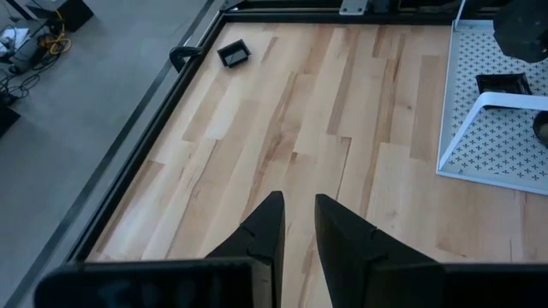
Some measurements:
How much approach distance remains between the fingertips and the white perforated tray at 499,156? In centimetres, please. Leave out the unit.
26.0
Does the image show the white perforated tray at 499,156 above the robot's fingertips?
yes
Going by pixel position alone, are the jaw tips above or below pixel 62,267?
above
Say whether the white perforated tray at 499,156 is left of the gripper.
no
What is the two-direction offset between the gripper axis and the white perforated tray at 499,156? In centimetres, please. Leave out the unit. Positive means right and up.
29.7, -7.4
